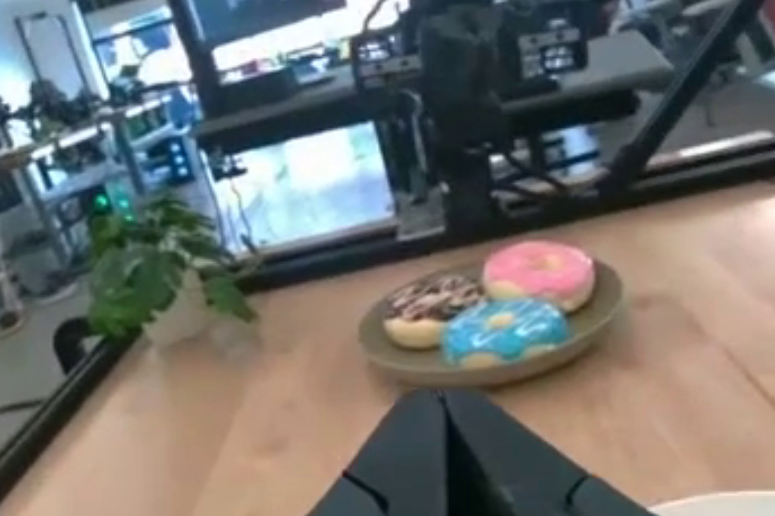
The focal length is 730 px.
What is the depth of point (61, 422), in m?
0.566
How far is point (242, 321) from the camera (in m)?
0.658
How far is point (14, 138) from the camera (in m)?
3.798
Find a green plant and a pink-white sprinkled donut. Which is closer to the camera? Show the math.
Green plant: at (161, 248), depth ≈ 63.8 cm
Pink-white sprinkled donut: at (541, 269), depth ≈ 51.6 cm
Compare the depths: 51.6 < 63.8
Answer: pink-white sprinkled donut
